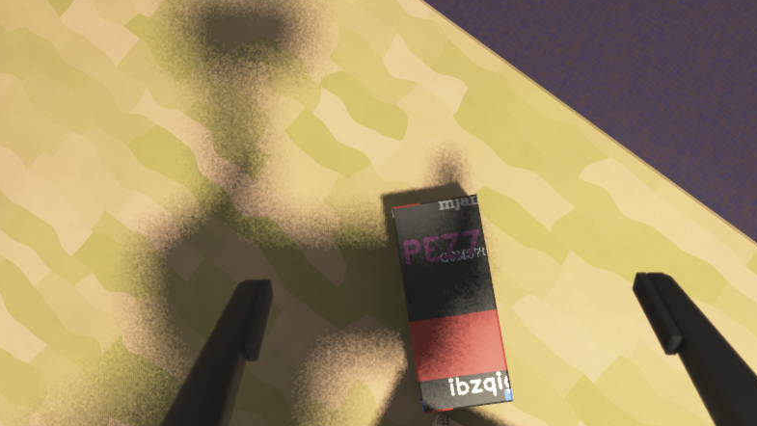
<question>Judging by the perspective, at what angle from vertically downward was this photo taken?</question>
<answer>about 9°</answer>
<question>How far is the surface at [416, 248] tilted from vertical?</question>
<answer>about 90°</answer>
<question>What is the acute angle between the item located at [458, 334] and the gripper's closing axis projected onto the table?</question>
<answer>about 83°</answer>
